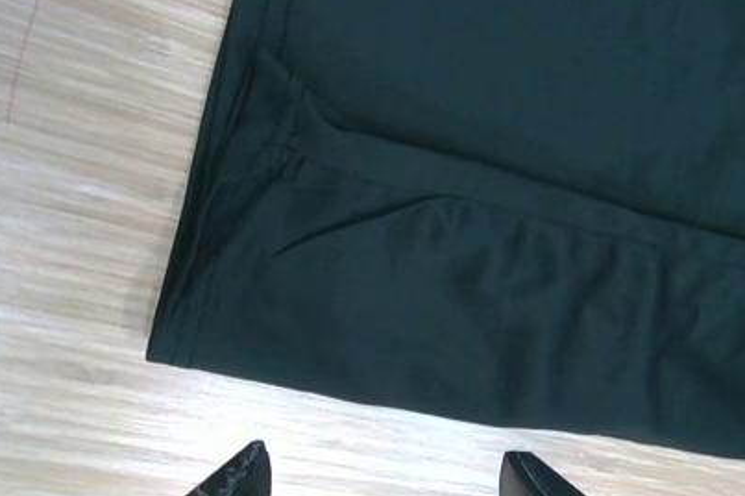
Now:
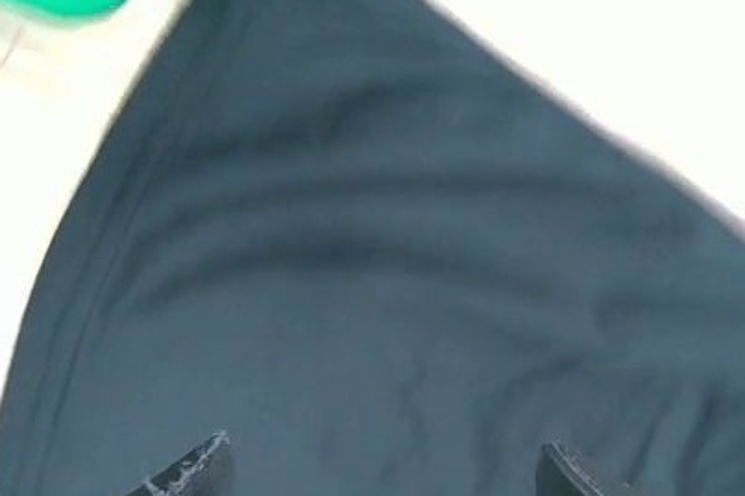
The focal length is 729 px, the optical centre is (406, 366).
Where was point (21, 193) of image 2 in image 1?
out of view
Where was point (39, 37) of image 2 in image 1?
out of view
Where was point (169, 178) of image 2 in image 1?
out of view
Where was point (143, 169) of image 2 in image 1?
out of view
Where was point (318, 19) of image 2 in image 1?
out of view
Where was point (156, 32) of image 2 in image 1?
out of view
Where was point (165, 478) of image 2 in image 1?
on the gripper
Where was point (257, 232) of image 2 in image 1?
out of view
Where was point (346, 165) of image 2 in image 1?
out of view
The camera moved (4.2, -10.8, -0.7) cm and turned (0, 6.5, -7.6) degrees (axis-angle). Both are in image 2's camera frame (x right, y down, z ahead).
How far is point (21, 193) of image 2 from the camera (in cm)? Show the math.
In image 1: out of view, so can't triangulate
Estimated depth ≈ 21.8 cm
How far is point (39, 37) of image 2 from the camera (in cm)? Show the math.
In image 1: out of view, so can't triangulate
Estimated depth ≈ 20.6 cm
